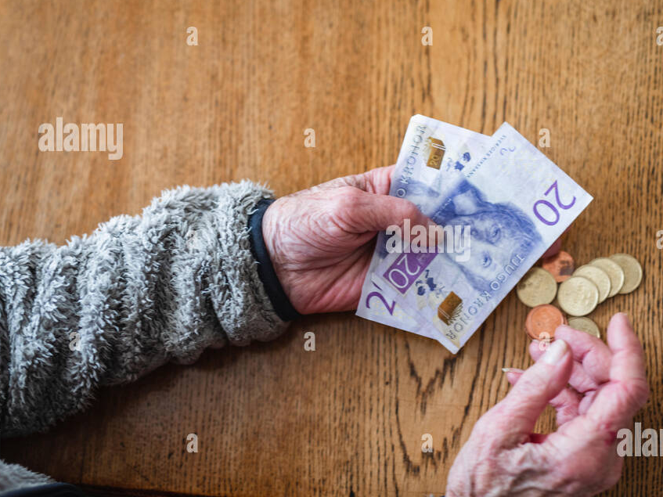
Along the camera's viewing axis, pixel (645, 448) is 39.2 cm out.
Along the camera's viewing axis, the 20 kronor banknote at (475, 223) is 41.8 cm out.
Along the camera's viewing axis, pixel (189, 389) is 41.6 cm out.
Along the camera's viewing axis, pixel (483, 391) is 40.7 cm out.
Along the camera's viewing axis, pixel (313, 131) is 44.1 cm out.
